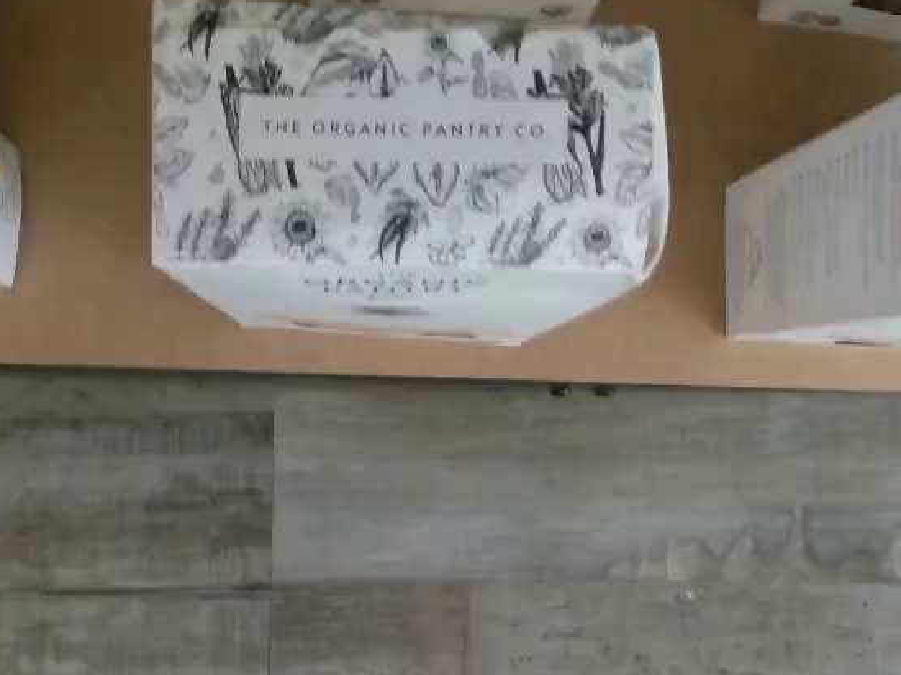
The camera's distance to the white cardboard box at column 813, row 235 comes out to 0.340 m.
